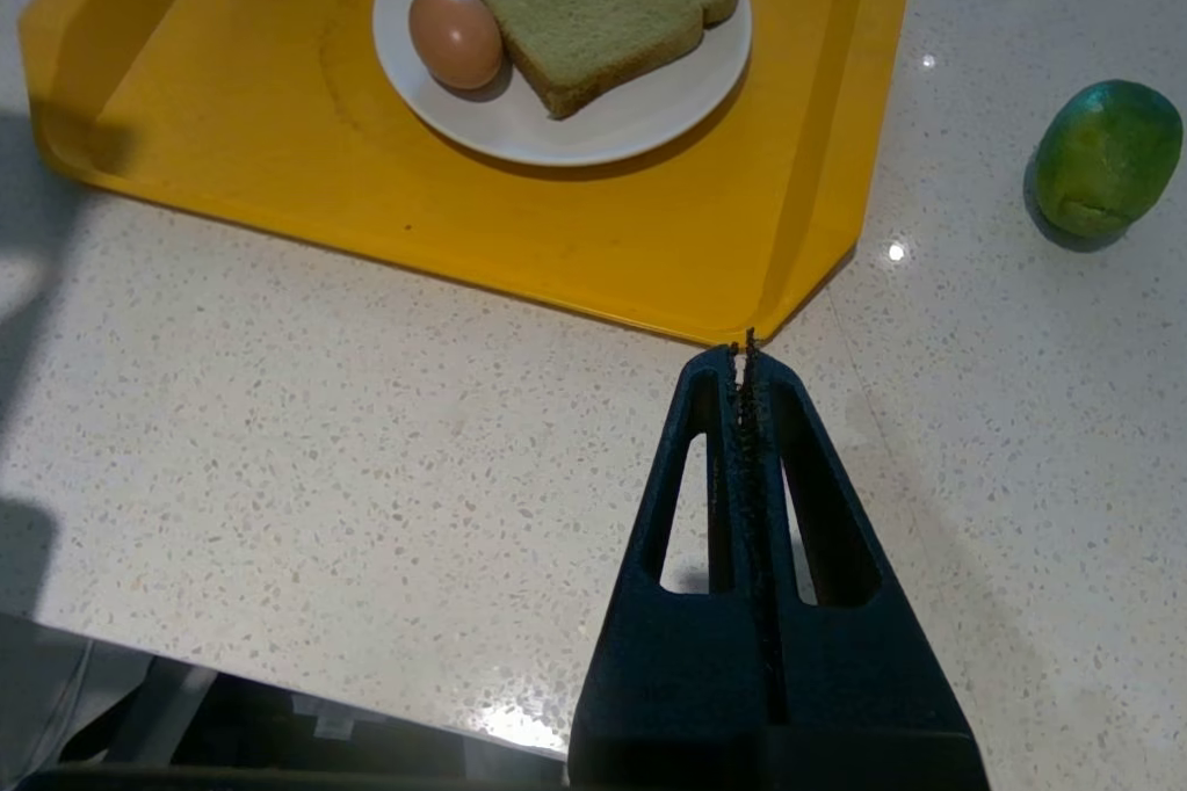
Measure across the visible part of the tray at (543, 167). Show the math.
Real size ~ 40.0 cm
Endpoints: (52, 167), (871, 167)
Size in the image = 871 - 52 = 819 px
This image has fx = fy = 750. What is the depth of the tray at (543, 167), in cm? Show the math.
Distance = focal length * real size / size in the image = 750 * 40.0 / 819 = 36.6 cm
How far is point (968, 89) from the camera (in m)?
0.411
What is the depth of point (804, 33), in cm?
42.1
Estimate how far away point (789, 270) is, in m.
0.350
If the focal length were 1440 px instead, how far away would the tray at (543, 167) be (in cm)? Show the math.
Distance = focal length * real size / size in the image = 1440 * 40.0 / 819 = 70.3 cm
